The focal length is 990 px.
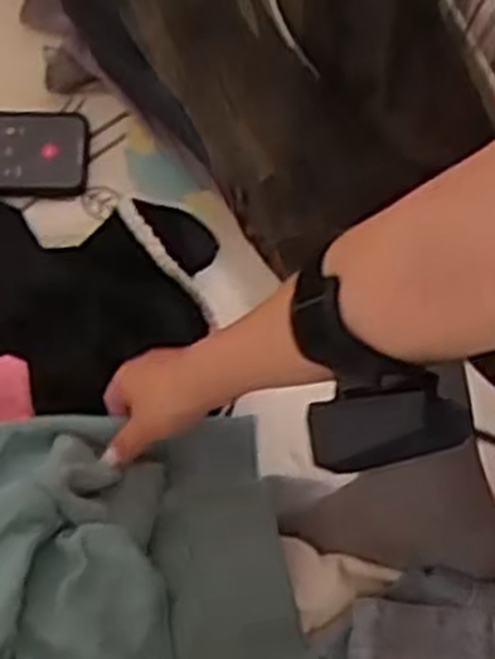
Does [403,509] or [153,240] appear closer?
[403,509]

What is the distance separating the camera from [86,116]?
0.841 metres

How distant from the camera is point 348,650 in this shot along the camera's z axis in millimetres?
629

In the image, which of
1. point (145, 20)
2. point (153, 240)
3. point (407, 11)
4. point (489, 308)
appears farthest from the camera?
point (153, 240)

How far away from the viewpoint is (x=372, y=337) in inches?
16.64

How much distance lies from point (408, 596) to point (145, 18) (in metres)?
0.399

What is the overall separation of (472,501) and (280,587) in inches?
5.49

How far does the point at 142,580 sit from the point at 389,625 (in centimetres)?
16.1

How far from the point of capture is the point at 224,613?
2.018 feet

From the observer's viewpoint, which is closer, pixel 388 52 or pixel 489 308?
pixel 489 308

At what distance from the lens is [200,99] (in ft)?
1.604

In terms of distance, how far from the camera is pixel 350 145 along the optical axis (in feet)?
1.501

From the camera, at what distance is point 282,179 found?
0.487 meters

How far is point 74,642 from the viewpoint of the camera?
1.881ft

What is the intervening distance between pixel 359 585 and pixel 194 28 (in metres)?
0.379

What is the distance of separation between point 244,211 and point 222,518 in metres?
0.211

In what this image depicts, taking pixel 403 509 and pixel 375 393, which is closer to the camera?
pixel 375 393

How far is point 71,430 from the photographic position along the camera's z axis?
0.663 meters

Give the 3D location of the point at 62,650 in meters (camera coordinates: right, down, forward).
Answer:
(-0.109, 0.189, 0.572)

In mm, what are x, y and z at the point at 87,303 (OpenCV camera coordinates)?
(-123, -19, 759)

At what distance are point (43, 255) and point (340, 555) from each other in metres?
0.330

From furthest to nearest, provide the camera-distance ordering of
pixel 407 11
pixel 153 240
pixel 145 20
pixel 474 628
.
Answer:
1. pixel 153 240
2. pixel 474 628
3. pixel 145 20
4. pixel 407 11

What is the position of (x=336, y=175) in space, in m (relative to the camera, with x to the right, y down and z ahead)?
(0.041, -0.072, 0.468)
